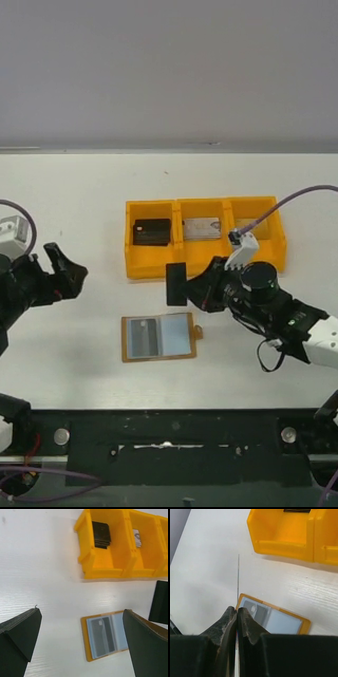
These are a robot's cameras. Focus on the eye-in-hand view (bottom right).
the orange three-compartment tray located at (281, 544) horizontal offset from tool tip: 7.1 cm right
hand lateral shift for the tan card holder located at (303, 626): 10.5 cm right
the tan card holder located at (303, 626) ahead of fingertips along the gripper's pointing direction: 3.3 cm
